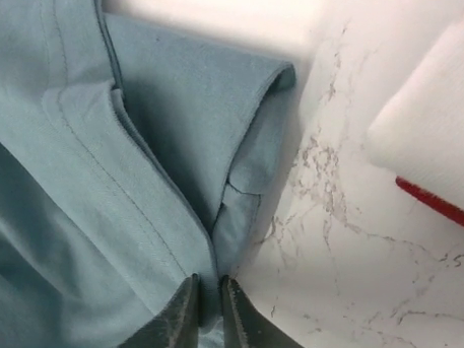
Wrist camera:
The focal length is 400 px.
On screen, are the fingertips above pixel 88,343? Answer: yes
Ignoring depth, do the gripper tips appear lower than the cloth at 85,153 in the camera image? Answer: yes
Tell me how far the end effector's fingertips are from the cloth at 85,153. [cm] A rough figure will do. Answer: about 7 cm
